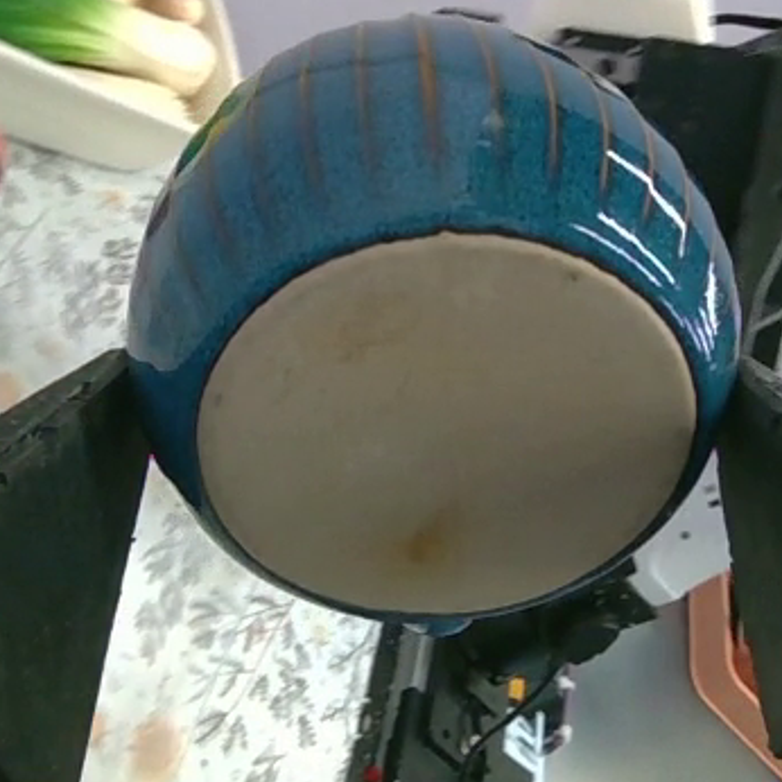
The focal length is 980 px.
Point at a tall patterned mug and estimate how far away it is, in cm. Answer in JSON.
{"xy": [439, 322], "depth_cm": 10.9}
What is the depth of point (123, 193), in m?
0.676
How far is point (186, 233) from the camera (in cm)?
11.3
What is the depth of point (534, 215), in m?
0.105
